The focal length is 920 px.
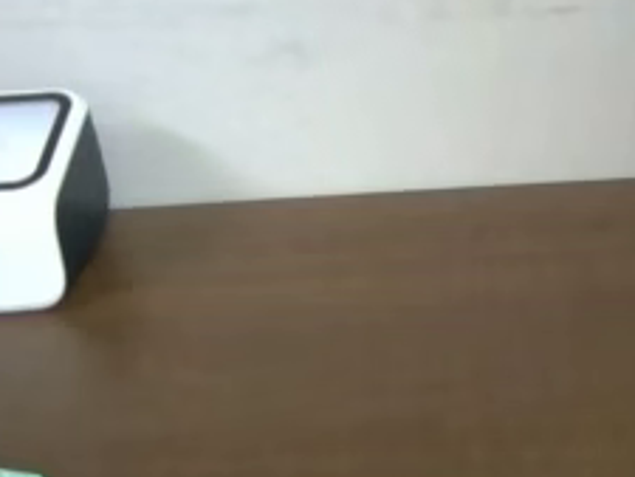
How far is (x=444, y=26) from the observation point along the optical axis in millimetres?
587

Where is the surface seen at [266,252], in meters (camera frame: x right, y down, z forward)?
(-0.028, 0.009, 0.576)

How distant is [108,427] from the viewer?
42.9 cm

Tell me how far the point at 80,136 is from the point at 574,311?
303 millimetres

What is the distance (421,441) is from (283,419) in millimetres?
66

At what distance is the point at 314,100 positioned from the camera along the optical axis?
619 millimetres

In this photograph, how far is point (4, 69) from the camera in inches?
25.05

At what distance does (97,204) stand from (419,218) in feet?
0.660

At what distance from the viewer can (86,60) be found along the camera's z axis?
0.626 meters

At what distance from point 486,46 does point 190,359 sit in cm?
27.6

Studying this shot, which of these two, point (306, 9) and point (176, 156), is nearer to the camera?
point (306, 9)

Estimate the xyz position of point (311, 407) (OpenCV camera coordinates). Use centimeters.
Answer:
(-0.1, 7.7, 41.9)

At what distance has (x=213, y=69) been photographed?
618 mm

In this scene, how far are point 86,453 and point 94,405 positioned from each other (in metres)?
0.037

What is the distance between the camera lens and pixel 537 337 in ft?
1.466

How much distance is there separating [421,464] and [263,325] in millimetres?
148

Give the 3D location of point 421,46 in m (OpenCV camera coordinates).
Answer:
(0.069, -0.122, 0.594)

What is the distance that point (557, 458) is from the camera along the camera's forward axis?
36.1 centimetres

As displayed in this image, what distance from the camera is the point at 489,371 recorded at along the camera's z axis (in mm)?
426
